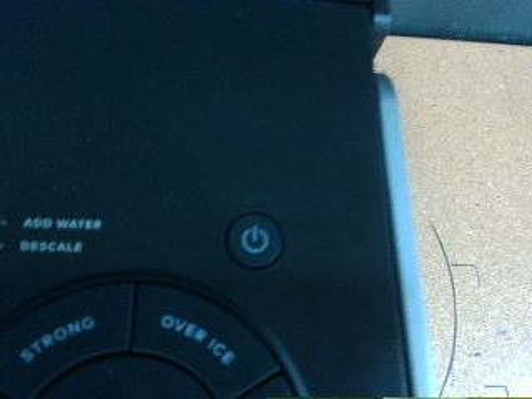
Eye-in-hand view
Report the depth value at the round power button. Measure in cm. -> 10.7cm
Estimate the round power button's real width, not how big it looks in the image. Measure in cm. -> 1.1cm
